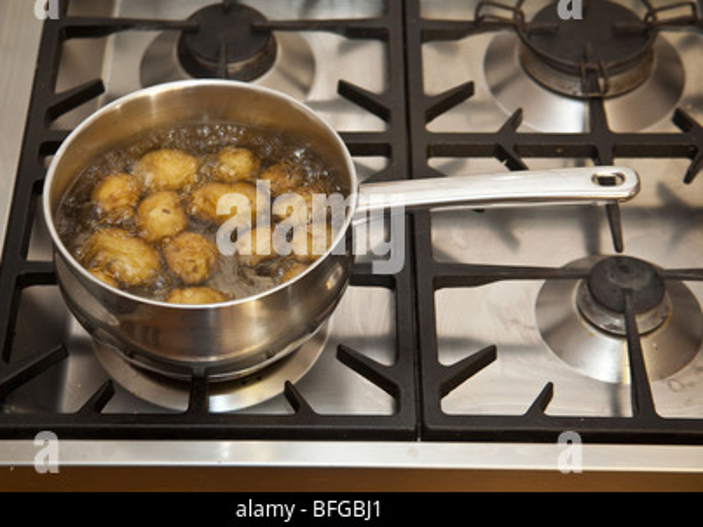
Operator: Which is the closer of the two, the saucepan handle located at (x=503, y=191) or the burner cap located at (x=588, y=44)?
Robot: the saucepan handle
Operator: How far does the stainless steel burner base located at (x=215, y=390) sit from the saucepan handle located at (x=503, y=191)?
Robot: 9.2 inches
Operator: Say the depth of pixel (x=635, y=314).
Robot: 42.7 inches
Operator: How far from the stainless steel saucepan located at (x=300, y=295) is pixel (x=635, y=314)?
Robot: 9.2 inches
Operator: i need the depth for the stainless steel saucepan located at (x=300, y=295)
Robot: 39.7 inches
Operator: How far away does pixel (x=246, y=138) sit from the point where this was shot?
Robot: 44.1 inches
